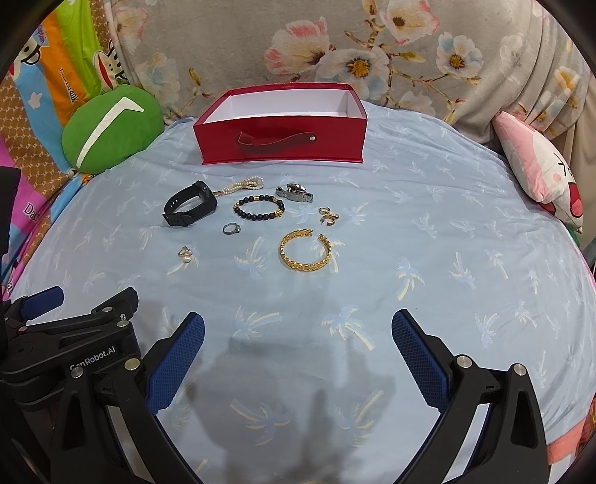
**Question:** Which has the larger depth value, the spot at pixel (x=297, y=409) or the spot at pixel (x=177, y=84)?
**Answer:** the spot at pixel (x=177, y=84)

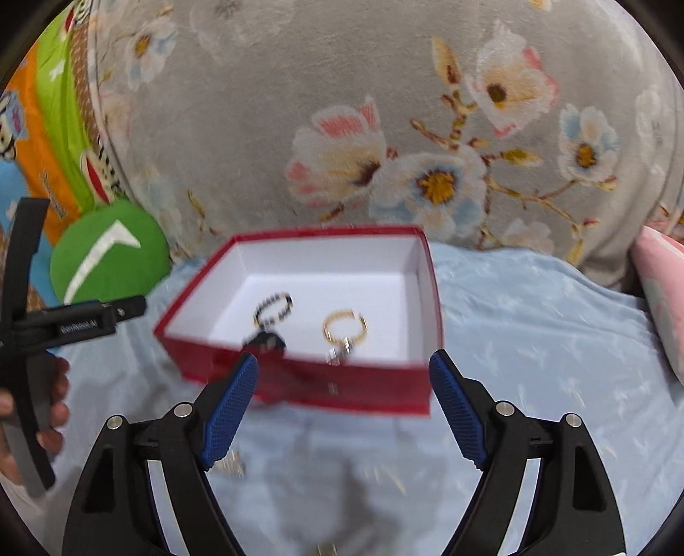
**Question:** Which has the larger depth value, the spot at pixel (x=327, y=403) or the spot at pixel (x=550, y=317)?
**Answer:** the spot at pixel (x=550, y=317)

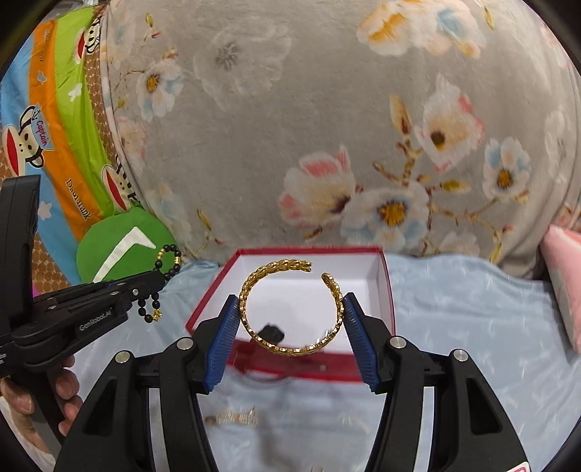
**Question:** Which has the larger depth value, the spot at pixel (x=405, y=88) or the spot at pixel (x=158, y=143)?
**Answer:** the spot at pixel (x=158, y=143)

